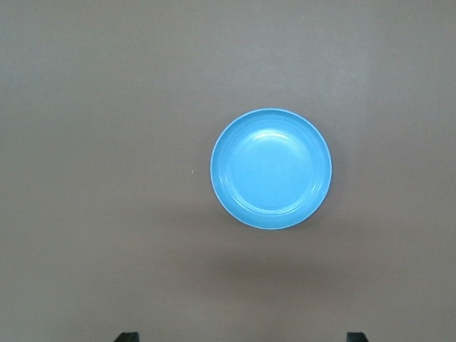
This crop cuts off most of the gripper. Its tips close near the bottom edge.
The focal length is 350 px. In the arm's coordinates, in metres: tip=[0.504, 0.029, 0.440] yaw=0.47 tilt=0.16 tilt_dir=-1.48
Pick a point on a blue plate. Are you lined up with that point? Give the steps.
Blue plate: pixel (271, 168)
Spot straight below the gripper: (276, 182)
Error right in the picture ≈ -0.007 m
Error up in the picture ≈ 0.022 m
Picture right, in the arm's axes = (cos(yaw), sin(yaw)) = (cos(0.47), sin(0.47)) = (0.892, 0.453)
Picture up, in the arm's axes = (-sin(yaw), cos(yaw)) = (-0.453, 0.892)
Move = error right · picture right + error up · picture up = -0.007 · (0.892, 0.453) + 0.022 · (-0.453, 0.892) = (-0.016, 0.016) m
Goal = tip + move = (0.504, 0.029) + (-0.016, 0.016) = (0.488, 0.045) m
Length of the move = √((-0.016)² + 0.016²) = 0.023 m
Lined up (within 0.02 m)? 0.023 ≥ 0.02, so no
